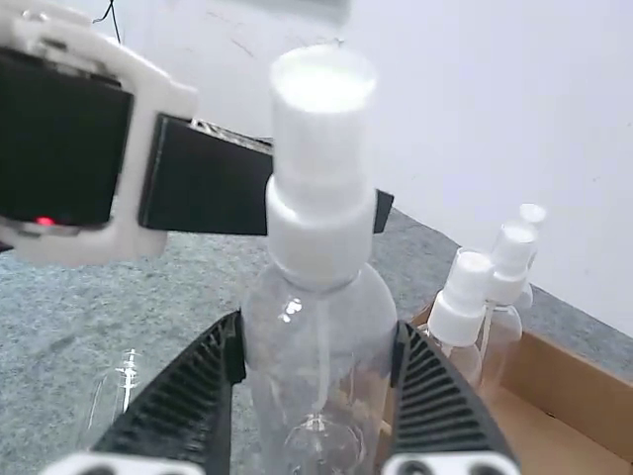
Say the depth of point (x=261, y=355). (in cm)
11.6 cm.
What is the distance between the camera and point (x=471, y=418)? (in cm)
8.7 cm.
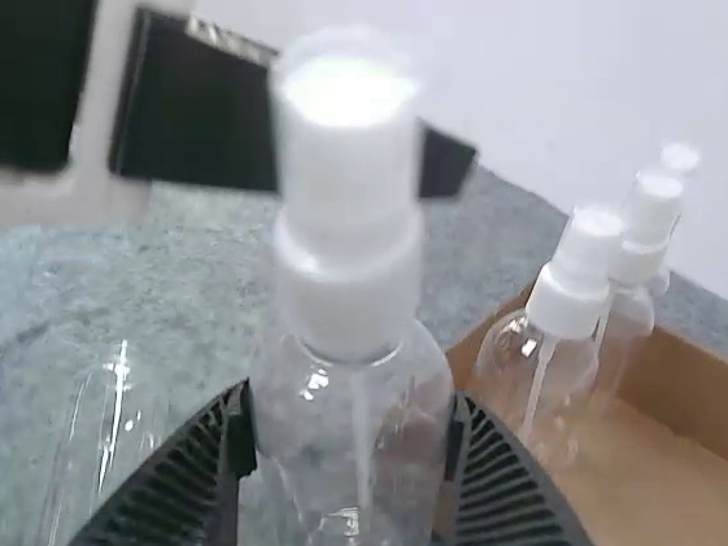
Say the depth of point (x=578, y=136). (in cm)
49.1 cm.
What is the distance between the camera and point (x=56, y=396)? (in cm)
25.9 cm.
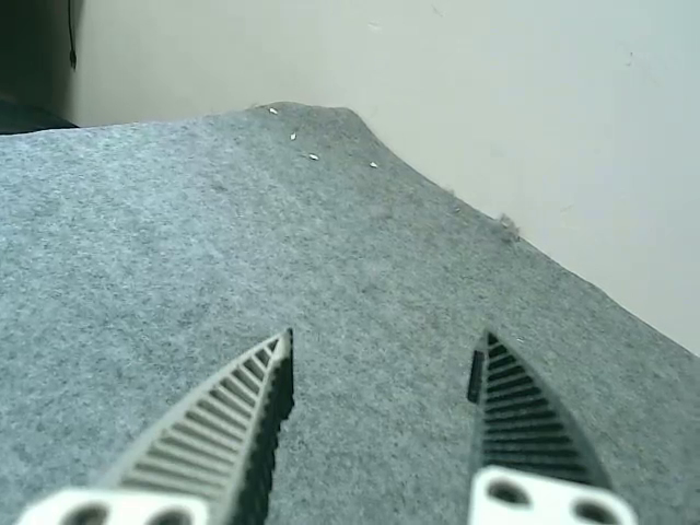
Say the depth of the pale wall near (x=526, y=97). (in cm)
42.5 cm.
What is the distance between the camera and point (x=242, y=237)? (in cm)
30.2 cm.
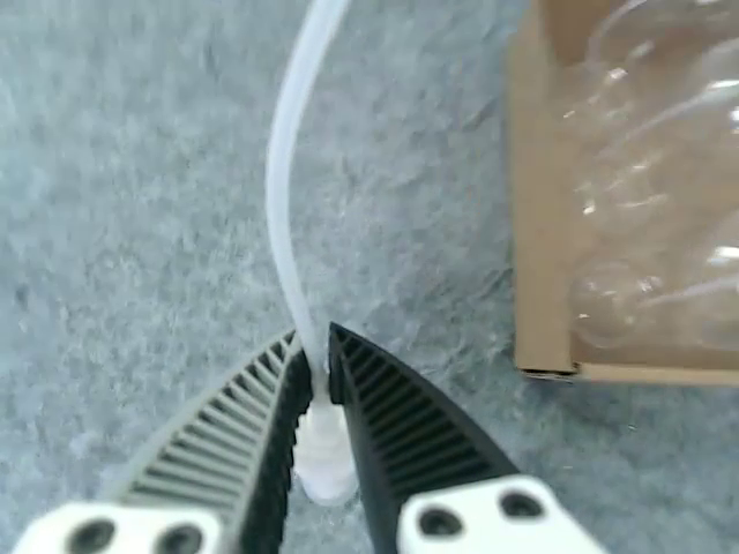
Say the depth of the grey tabletop near (x=128, y=196). (in cm)
25.4 cm.
What is the distance between the camera and point (x=36, y=342)? (in cm)
23.8 cm.
